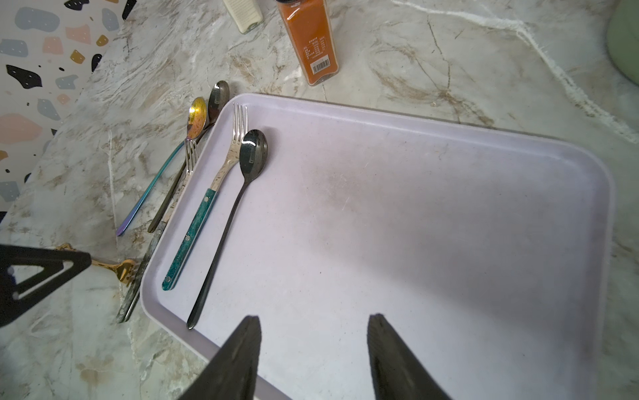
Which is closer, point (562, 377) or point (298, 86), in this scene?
point (562, 377)

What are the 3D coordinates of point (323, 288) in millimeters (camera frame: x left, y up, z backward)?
(-8, -77, -208)

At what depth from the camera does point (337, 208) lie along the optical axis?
0.225 metres

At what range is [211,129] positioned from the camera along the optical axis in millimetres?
308

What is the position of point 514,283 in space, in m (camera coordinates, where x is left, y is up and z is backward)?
(-0.152, -0.060, -0.170)

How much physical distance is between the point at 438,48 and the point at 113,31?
26.52 inches

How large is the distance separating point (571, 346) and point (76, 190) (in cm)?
60.4

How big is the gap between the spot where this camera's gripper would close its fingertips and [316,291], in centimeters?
11.7

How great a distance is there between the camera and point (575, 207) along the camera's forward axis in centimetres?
17.2

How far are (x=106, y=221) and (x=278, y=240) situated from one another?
27.3 centimetres

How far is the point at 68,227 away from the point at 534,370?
56.1 cm

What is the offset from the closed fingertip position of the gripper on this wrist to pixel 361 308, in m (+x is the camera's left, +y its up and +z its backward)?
(-0.040, -0.037, -0.099)

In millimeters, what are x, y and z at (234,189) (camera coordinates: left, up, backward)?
(96, 11, -268)

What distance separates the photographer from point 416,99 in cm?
23.8

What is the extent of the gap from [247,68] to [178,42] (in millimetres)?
179

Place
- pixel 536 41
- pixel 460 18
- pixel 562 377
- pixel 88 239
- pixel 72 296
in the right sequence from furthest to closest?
pixel 88 239 > pixel 72 296 > pixel 460 18 > pixel 536 41 > pixel 562 377

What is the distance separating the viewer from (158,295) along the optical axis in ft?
0.840

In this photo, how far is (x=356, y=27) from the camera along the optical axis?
0.951 ft

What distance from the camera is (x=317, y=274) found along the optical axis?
0.213 m

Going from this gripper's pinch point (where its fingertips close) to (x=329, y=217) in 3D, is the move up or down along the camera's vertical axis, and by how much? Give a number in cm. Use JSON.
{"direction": "up", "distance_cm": 3.3}

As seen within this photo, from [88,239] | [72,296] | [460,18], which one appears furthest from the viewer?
[88,239]

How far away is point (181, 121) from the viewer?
334 mm

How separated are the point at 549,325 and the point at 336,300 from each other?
153 mm

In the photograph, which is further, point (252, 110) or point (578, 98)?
point (252, 110)

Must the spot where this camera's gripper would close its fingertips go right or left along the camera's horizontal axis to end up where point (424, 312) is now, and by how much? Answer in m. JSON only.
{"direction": "right", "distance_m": 0.088}

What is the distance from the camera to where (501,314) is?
167mm
